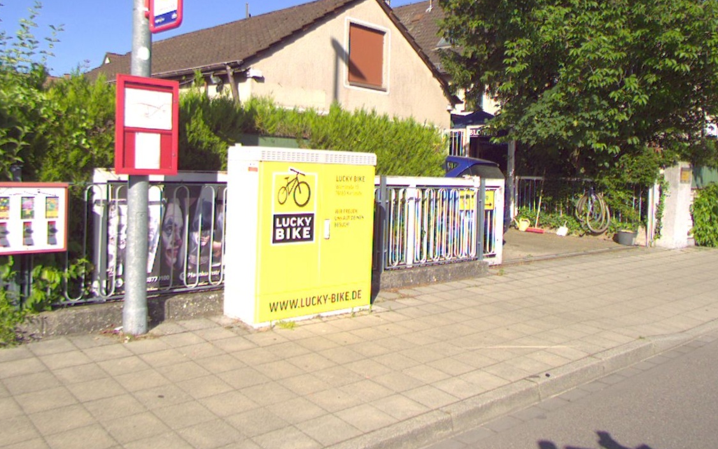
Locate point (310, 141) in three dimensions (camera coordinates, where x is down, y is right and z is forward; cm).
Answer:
(-88, -54, 693)

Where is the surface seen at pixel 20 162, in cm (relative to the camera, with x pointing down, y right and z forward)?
(-46, -263, 478)

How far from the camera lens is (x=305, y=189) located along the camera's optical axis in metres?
5.63

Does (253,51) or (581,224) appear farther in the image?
(581,224)

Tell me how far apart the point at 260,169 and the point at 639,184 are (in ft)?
34.6

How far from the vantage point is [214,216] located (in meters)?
6.05

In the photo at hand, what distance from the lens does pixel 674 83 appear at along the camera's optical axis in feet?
39.3

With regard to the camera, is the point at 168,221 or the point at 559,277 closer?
the point at 168,221

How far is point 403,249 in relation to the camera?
318 inches

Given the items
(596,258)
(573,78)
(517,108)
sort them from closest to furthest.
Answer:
(596,258) → (573,78) → (517,108)

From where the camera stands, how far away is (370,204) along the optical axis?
626 cm

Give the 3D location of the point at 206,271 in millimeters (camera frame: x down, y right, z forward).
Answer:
(434, -1460, 6012)

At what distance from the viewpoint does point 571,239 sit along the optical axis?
1303 cm

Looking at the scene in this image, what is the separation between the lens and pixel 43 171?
4.88m

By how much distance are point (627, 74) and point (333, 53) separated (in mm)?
5736

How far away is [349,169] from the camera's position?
6.02 meters

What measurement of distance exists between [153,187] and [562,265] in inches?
248

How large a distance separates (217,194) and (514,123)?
35.0 ft

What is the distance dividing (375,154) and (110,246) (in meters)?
3.35

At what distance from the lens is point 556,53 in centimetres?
1292

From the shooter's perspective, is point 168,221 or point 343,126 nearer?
point 168,221

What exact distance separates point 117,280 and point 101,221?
1.66 feet

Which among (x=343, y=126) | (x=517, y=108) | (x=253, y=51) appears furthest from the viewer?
(x=517, y=108)
